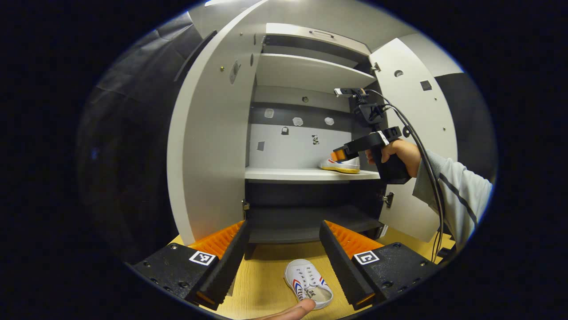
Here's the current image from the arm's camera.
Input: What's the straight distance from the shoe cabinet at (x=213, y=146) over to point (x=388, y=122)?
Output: 0.502 m.
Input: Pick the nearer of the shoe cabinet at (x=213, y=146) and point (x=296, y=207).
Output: The shoe cabinet at (x=213, y=146).
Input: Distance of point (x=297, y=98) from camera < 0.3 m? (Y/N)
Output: N.
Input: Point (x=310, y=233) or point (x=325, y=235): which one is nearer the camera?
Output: Point (x=325, y=235).
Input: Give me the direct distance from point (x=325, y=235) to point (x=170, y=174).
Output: 0.147 m.
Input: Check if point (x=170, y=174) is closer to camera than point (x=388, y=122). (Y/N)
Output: Y.
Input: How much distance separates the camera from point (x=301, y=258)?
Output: 0.338 m.
